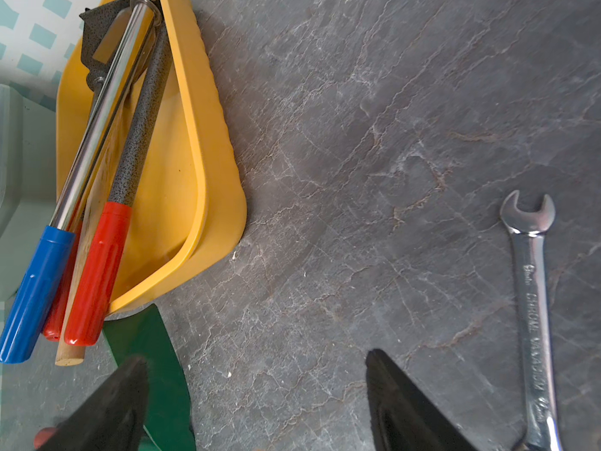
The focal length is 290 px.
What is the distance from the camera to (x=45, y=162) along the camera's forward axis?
1.275 feet

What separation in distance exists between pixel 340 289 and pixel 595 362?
118 millimetres

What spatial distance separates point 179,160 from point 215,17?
160 mm

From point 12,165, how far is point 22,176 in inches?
0.68

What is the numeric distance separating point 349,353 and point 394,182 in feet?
0.360

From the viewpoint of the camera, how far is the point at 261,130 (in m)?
0.262

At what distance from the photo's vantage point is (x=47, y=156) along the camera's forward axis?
1.300 ft

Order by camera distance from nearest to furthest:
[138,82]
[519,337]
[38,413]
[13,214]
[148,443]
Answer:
[519,337]
[148,443]
[138,82]
[13,214]
[38,413]

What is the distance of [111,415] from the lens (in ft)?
0.223

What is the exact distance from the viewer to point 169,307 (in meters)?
0.297

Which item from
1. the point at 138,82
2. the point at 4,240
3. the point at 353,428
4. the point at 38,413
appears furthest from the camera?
the point at 38,413

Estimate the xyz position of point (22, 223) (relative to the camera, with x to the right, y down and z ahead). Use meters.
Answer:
(-0.422, -0.002, 0.373)

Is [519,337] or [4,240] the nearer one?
[519,337]

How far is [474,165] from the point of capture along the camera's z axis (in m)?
0.182

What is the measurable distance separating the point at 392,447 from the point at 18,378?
29.41 inches

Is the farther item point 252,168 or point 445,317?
point 252,168

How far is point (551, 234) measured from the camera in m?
0.165

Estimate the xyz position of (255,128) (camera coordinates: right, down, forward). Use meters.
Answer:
(-0.043, -0.085, 0.265)

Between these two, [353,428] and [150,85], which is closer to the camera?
[353,428]

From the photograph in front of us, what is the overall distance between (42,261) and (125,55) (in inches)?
8.06

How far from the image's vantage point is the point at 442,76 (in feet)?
0.642

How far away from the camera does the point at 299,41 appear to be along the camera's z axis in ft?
0.827

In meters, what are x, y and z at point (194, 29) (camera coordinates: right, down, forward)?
(-0.113, -0.196, 0.287)
